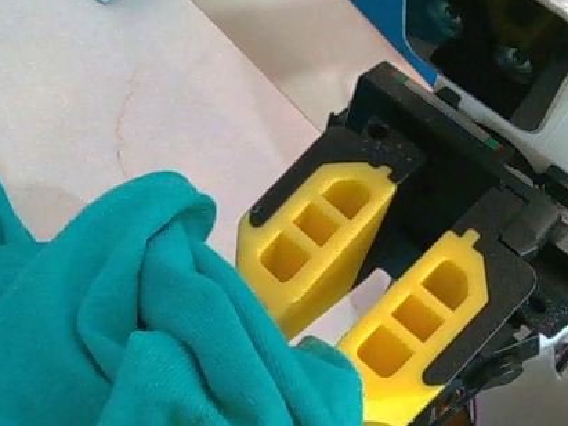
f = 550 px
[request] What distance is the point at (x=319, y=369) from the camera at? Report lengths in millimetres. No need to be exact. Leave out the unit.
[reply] 82
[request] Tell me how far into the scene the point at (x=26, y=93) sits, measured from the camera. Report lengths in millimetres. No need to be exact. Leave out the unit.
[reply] 444
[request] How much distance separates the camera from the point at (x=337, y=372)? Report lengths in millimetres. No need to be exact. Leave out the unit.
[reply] 83
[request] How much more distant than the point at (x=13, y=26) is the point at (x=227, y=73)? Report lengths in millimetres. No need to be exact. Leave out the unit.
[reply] 167
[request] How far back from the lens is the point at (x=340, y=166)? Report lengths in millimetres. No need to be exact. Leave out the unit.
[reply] 145
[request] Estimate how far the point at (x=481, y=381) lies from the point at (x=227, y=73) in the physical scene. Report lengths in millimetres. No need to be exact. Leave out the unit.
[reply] 435
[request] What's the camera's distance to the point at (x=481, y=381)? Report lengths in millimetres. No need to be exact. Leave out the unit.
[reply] 408
